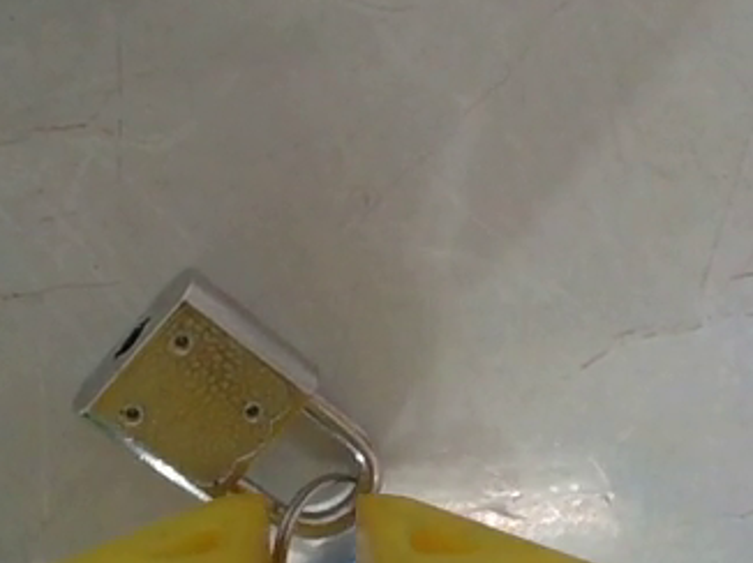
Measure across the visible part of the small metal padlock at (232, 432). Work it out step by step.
Actual span ~ 1.8 cm
Edges: (190, 490), (294, 351)
Apparent span = sqrt((294 - 190)**2 + (490 - 351)**2) = 174 px
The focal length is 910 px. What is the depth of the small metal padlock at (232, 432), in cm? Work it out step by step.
Distance from the camera = focal length * actual span / apparent span = 910 * 1.8 / 174 = 9.4 cm
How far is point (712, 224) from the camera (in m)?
0.104
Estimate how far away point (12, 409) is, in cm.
9.2
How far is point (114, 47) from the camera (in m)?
0.087
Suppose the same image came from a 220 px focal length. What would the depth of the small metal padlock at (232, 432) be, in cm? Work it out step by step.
Distance from the camera = focal length * actual span / apparent span = 220 * 1.8 / 174 = 2.3 cm
